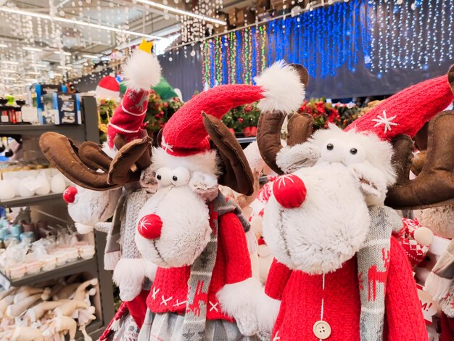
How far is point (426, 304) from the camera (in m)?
0.998
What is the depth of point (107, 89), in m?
2.311
